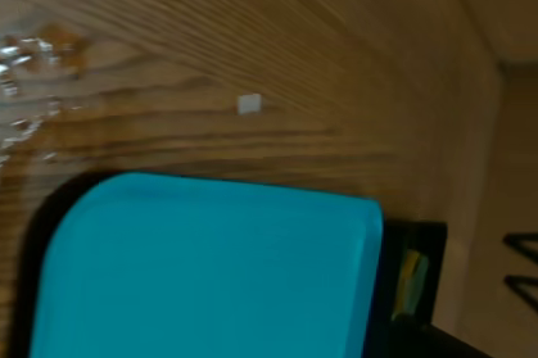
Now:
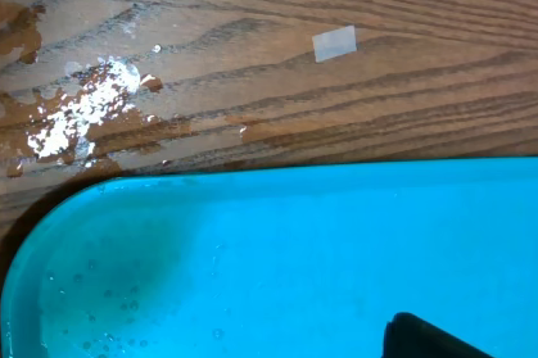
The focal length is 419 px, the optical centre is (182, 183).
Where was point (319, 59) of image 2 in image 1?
[239, 113]
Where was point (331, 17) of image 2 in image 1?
[249, 86]
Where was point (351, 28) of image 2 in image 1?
[258, 96]
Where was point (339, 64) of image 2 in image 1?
[250, 118]
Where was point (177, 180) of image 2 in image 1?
[160, 181]
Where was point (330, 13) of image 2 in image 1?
[248, 84]
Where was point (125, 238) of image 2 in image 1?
[116, 221]
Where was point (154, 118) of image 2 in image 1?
[145, 135]
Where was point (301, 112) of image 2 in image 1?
[226, 146]
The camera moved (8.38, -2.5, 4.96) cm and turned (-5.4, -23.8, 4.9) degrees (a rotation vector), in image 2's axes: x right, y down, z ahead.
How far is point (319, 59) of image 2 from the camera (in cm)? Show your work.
In image 1: (239, 113)
Lens distortion: small
Without the rotation = (239, 113) rotated by (5.4, 23.8, -4.9) degrees = (433, 42)
Disparity in x = 433 - 319 = 114 px
Pixels from centre = 433 - 182 = 251 px
Depth = (focal length * move right - pixels from centre * move ahead) / disparity = (419 * 8.38 - 251 * 4.96) / 114 = (3511.22 - 1244.96) / 114 = 2266.26 / 114 = 19.9 cm
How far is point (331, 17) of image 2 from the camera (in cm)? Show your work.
In image 1: (249, 86)
Lens distortion: small
Without the rotation = (249, 86) rotated by (5.4, 23.8, -4.9) degrees = (445, 7)
Disparity in x = 445 - 331 = 114 px
Pixels from centre = 445 - 182 = 263 px
Depth = (focal length * move right - pixels from centre * move ahead) / disparity = (419 * 8.38 - 263 * 4.96) / 114 = (3511.22 - 1304.48) / 114 = 2206.74 / 114 = 19.4 cm
